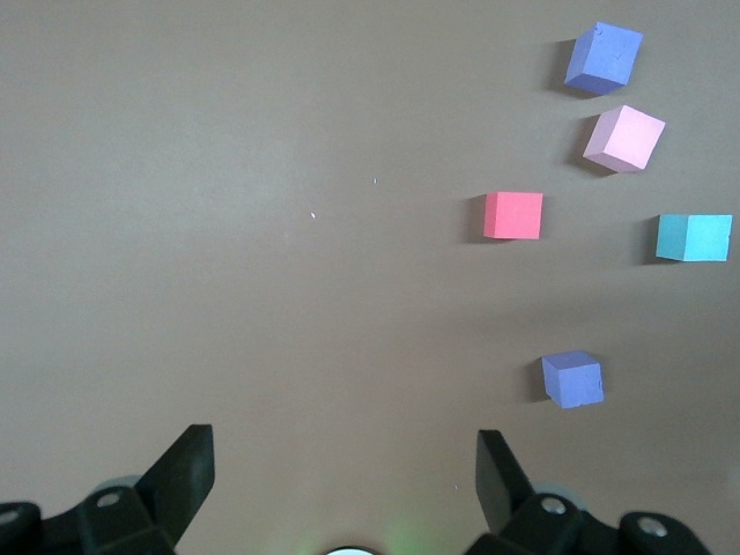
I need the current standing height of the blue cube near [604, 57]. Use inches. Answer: I'd say 2 inches.
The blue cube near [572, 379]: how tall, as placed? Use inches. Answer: It's 2 inches tall.
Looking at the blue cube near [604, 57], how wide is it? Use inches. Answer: Approximately 3 inches.
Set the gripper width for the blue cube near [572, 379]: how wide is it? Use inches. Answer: Approximately 3 inches.
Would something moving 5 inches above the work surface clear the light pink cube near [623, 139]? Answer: yes
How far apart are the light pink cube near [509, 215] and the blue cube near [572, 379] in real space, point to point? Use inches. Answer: Estimated: 10 inches.
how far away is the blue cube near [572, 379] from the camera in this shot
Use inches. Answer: I'd say 25 inches.
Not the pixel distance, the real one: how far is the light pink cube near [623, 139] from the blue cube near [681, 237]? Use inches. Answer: Around 6 inches, point to point.
